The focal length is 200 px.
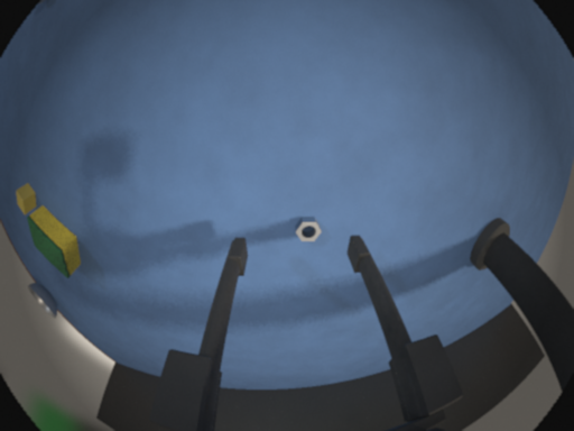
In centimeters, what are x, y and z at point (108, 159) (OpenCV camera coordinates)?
(-17.4, -5.4, 13.8)

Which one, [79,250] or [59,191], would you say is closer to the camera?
[59,191]

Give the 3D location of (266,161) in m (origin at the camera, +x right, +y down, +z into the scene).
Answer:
(-0.016, -0.042, 0.151)

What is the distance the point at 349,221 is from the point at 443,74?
16.9 centimetres

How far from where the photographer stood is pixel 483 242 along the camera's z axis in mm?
191

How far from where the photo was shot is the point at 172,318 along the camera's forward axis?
0.256 metres

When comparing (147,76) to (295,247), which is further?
(295,247)

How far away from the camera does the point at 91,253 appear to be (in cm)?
19.4

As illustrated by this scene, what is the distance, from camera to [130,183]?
0.499 feet

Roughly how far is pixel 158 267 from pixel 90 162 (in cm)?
14.5

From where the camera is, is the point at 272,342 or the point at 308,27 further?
the point at 272,342

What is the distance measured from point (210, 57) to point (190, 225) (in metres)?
0.145

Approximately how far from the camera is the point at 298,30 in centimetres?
10.3

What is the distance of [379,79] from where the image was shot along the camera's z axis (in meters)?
0.120

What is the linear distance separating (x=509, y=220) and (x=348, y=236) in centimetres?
31.8

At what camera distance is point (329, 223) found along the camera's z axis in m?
0.180

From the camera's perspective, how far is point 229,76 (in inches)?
4.67
